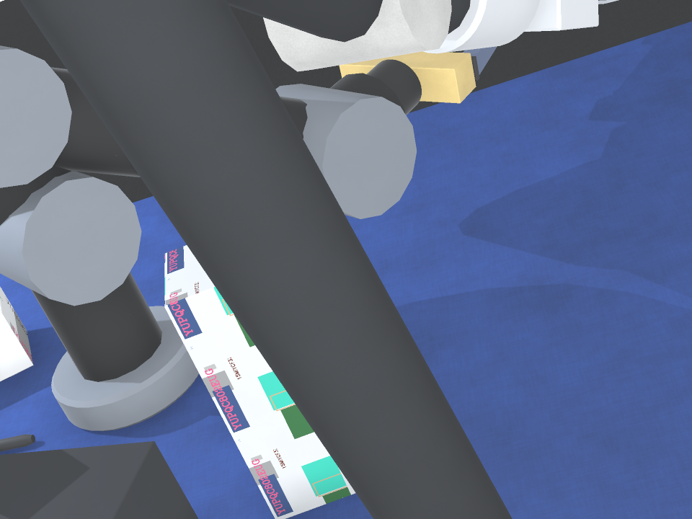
What is the distance between pixel 73,377 and pixel 148,512, measured point to point? (Unit: cm)
26.8 cm.
Quick one: pixel 156,218 or pixel 312,458, which is farther out from the camera?
Pixel 156,218.
Tell me if pixel 73,377 is beyond 200 cm from the camera.
No.
Which of pixel 106,260 and pixel 148,512 is at the greater distance from the camera?
Pixel 106,260.
i need the depth for pixel 103,347
(Unit: cm)
102.5 cm.
Distance between pixel 312,458 and pixel 631,135 please
(Unit: cm)
49.6 cm.
How far away does pixel 631,135 sit from the point where this was shot? (Unit: cm)
115.2 cm.
